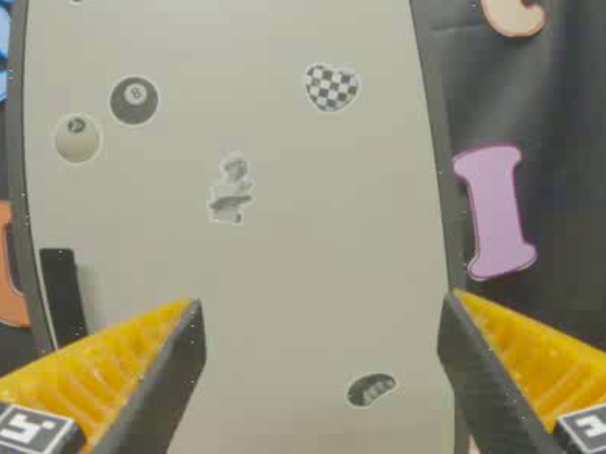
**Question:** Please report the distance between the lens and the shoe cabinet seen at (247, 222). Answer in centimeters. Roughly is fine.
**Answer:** 45cm

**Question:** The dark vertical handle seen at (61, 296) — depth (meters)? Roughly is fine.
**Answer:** 0.43m

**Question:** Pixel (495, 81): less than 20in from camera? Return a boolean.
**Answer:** False

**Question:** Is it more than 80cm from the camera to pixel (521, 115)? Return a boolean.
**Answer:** True

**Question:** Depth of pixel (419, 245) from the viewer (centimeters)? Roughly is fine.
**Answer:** 46cm

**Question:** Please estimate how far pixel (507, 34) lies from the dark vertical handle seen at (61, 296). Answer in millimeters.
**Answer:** 1058mm

